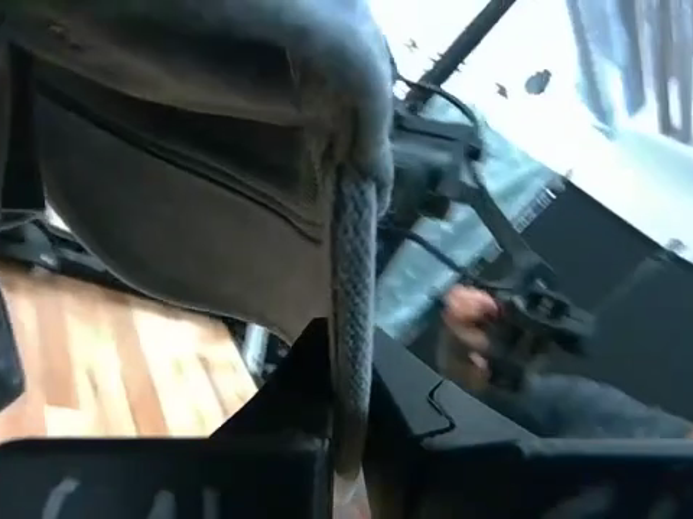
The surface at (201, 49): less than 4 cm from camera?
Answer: no
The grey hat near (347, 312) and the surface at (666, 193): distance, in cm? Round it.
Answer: 397
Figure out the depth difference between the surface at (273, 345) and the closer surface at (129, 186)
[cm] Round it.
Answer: 72
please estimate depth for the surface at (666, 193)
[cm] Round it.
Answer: 337
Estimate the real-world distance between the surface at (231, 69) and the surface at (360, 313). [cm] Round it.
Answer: 5
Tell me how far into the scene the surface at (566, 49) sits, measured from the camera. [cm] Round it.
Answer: 332
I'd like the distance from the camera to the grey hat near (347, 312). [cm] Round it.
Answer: 7
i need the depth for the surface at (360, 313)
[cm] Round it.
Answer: 7
